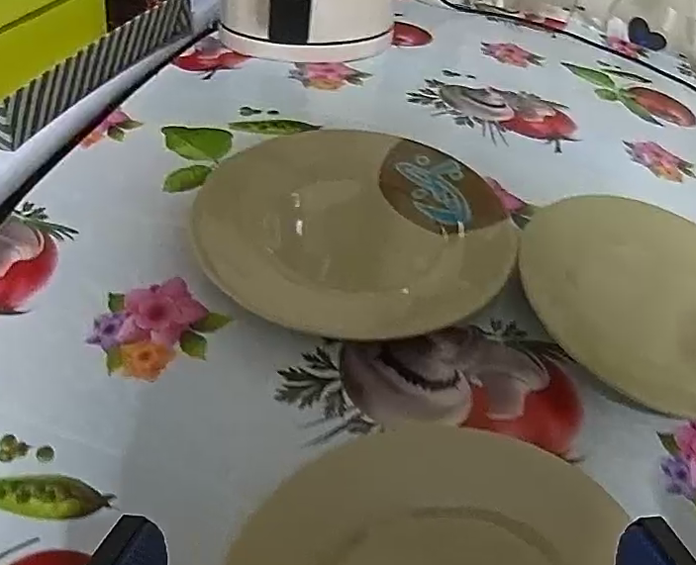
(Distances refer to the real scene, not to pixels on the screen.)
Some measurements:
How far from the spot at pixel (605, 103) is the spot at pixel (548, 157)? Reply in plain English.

The 3D distance between the spot at pixel (548, 157) and the spot at pixel (605, 103) comes to 135 mm.

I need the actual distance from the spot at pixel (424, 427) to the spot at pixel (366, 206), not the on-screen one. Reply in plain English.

The straight-line distance between the spot at pixel (424, 427) and the spot at pixel (366, 206) is 131 mm.

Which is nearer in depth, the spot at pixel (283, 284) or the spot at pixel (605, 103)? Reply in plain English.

Between the spot at pixel (283, 284) and the spot at pixel (605, 103), the lens is nearest to the spot at pixel (283, 284).

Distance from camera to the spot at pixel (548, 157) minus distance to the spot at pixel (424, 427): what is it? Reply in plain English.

Seen from the camera, the spot at pixel (548, 157) lies further off than the spot at pixel (424, 427) by about 163 mm.

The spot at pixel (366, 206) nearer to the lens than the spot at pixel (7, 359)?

No.

